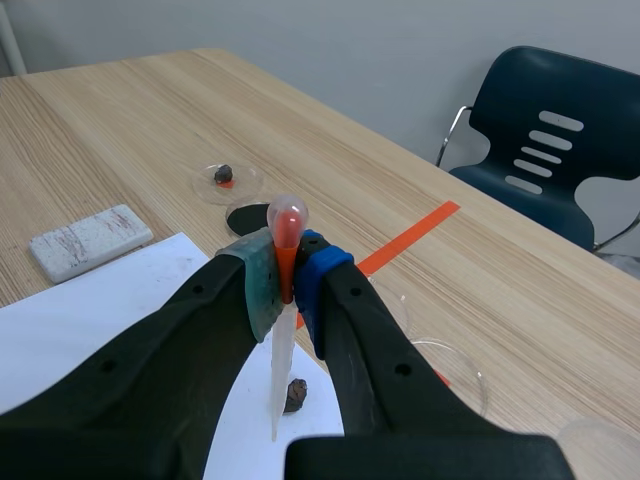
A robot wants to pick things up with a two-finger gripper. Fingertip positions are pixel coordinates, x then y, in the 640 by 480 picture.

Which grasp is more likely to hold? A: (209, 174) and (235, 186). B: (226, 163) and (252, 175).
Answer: A

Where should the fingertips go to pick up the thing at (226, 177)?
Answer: [[212, 174], [235, 184]]

